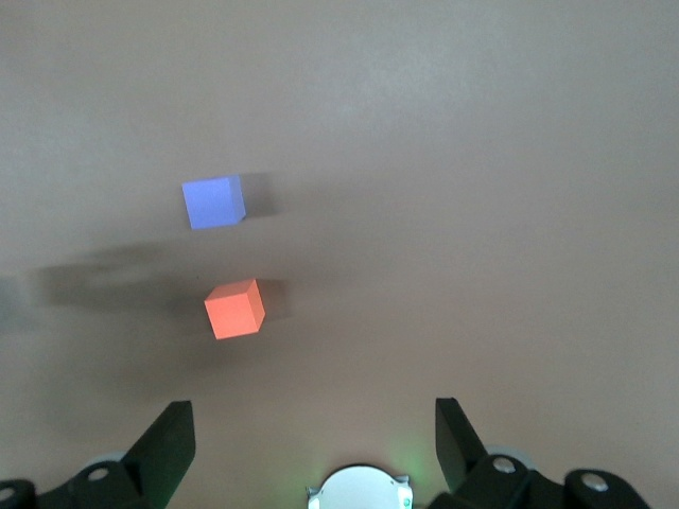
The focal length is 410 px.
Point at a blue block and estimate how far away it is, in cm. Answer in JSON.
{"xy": [213, 200], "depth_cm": 52.3}
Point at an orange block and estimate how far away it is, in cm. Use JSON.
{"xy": [234, 306], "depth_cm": 56.5}
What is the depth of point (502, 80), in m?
0.537
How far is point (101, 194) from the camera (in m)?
0.583
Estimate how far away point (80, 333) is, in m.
0.649
